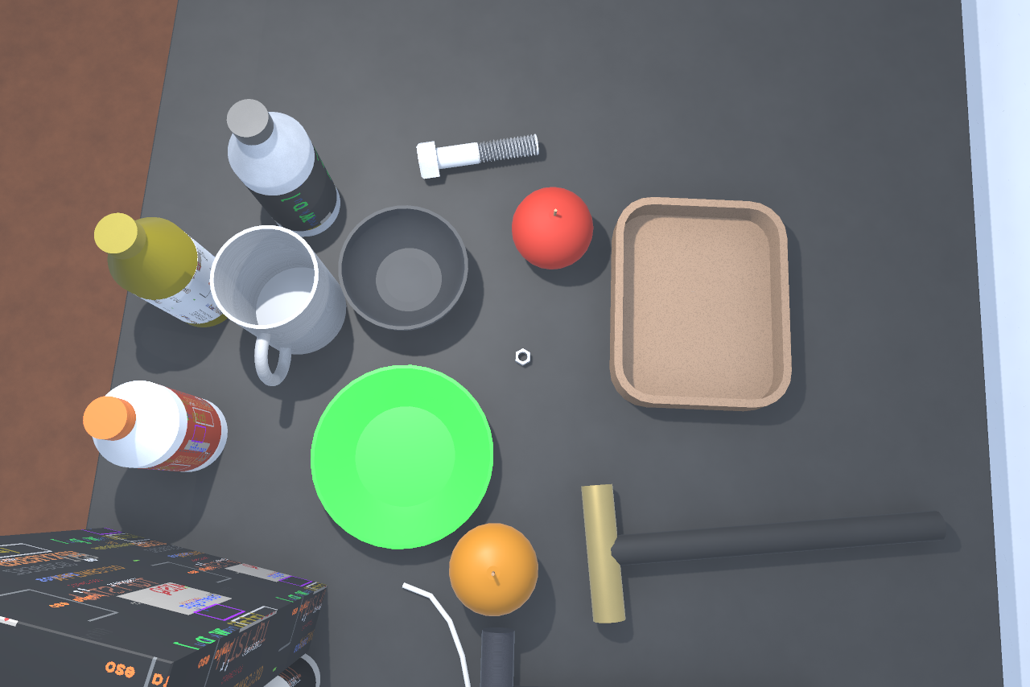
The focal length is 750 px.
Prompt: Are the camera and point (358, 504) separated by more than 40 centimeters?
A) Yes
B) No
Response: A)

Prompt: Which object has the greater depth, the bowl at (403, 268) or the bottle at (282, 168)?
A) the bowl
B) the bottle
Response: A)

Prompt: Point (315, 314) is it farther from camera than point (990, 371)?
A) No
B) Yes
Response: A)

